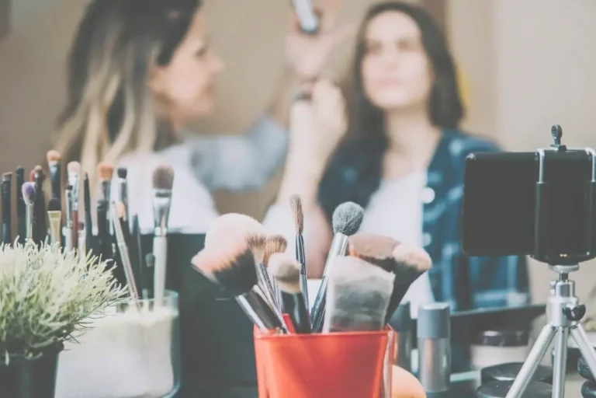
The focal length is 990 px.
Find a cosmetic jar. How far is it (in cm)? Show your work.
Location: (499, 347)
Endpoints: (469, 352), (529, 342)
Span in the image = sqrt((529 - 469)**2 + (352 - 342)**2) = 61 px
Real span ~ 6.4 cm
Depth = focal length * real span / span in the image = 990 * 6.4 / 61 = 103.9 cm
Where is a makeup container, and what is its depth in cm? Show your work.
Location: (513, 373)
Endpoints: (480, 373), (552, 373)
Span in the image = 552 - 480 = 72 px
Real span ~ 7.0 cm
Depth = focal length * real span / span in the image = 990 * 7.0 / 72 = 96.2 cm
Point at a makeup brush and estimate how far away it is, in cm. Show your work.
Location: (161, 224)
Endpoints: (159, 303), (164, 165)
Span in the image = sqrt((164 - 159)**2 + (303 - 165)**2) = 138 px
Real span ~ 13.4 cm
Depth = focal length * real span / span in the image = 990 * 13.4 / 138 = 96.1 cm
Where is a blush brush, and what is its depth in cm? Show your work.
Location: (239, 281)
Endpoints: (212, 241), (283, 333)
Span in the image = sqrt((283 - 212)**2 + (333 - 241)**2) = 116 px
Real span ~ 9.3 cm
Depth = focal length * real span / span in the image = 990 * 9.3 / 116 = 79.4 cm
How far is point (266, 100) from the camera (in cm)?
101.9
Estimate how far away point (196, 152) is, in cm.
100.9
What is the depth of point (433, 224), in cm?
104.5
